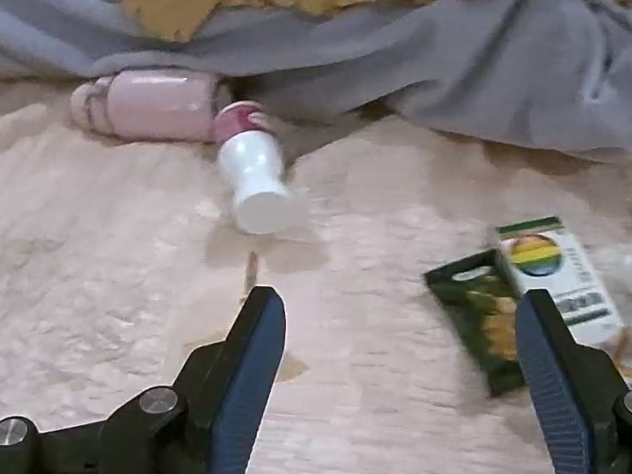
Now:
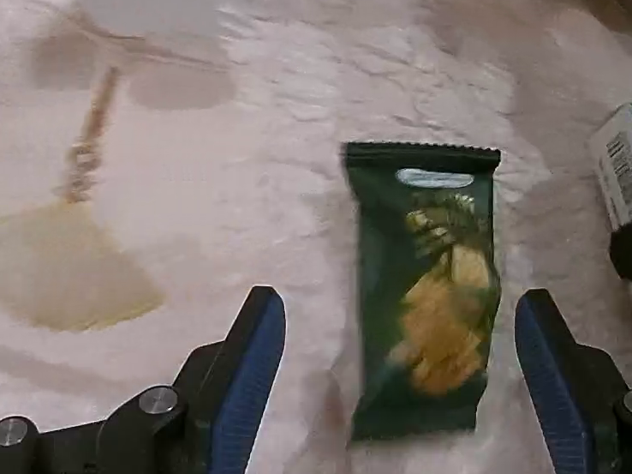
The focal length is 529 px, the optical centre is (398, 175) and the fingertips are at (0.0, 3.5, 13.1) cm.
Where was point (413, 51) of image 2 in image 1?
[422, 221]
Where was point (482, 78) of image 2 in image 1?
[467, 228]
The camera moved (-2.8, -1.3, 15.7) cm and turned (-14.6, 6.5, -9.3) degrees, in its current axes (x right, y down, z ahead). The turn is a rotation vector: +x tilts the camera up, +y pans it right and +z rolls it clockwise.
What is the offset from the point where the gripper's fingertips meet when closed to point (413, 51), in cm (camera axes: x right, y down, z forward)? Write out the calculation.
Match in image 1: (422, 221)
Lens distortion: small
Without the rotation = (422, 221) rotated by (14.6, -6.5, 9.3) degrees = (365, 84)
Parallax in x = 365 - 413 = -48 px
Pixels from centre = 365 - 398 = -33 px
Depth = (focal length × move right - pixels from centre × move ahead) / parallax = (529 × (-2.8) - (-33) × 15.7) / (-48) = (-1481.2 - (-518.1)) / (-48) = -963.1 / (-48) = 20.1 cm
Right of the camera = (x - centre x) × depth / focal length = (413 - 398) × 20.1 / 529 = 0.6 cm
Down from the camera = (y - centre y) × depth / focal length = (51 - 175) × 20.1 / 529 = -4.7 cm
From the fingertips = (right, down, depth) - fingertips = (0.6, -4.7, 20.1) - (0.0, 3.5, 13.1) = (0.6, -8.2, 7.0) cm
Between the fingers? no
